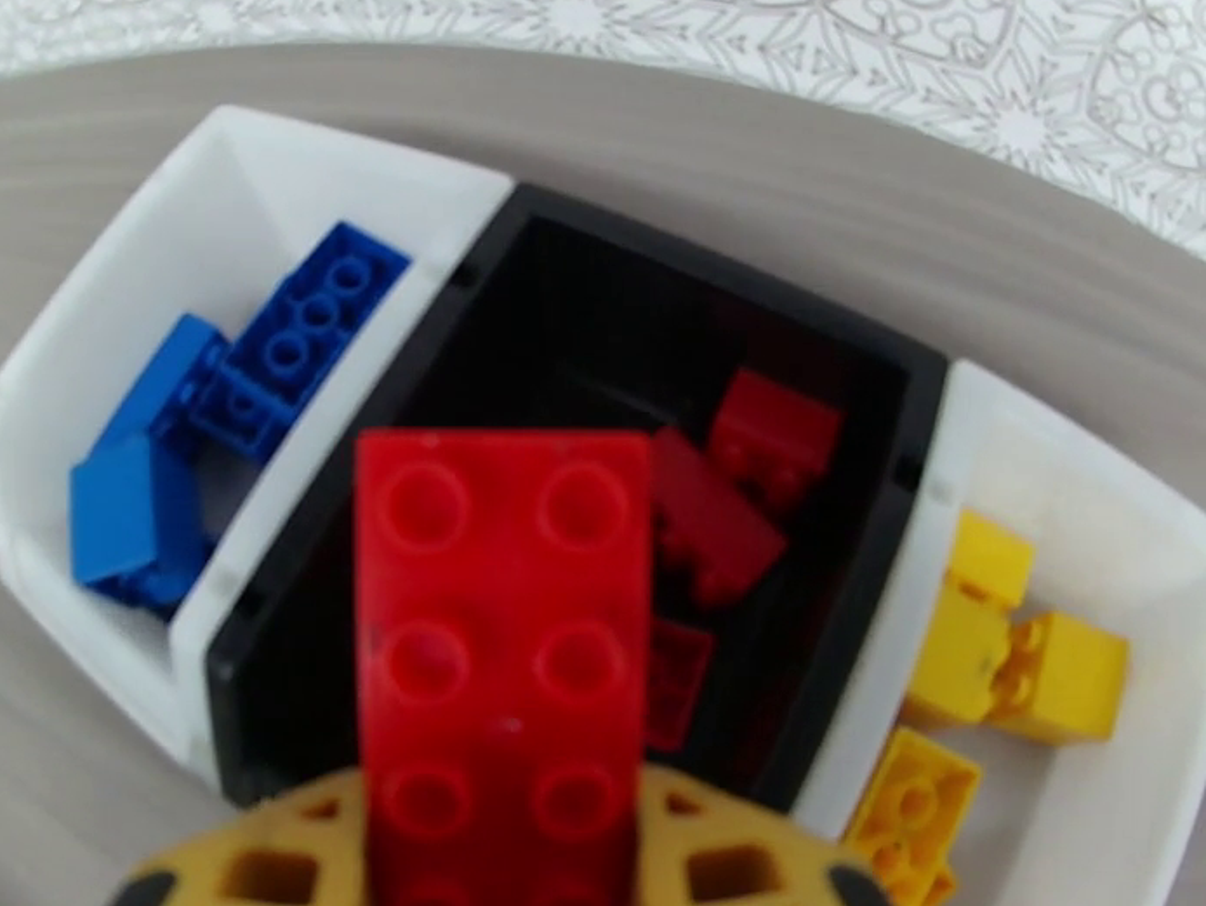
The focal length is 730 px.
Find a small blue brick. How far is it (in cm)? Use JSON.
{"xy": [277, 364], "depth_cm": 21.6}
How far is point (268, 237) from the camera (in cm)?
26.2
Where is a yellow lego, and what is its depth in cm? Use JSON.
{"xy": [1059, 687], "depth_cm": 14.8}
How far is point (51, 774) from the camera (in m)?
0.209
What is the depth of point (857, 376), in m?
0.159
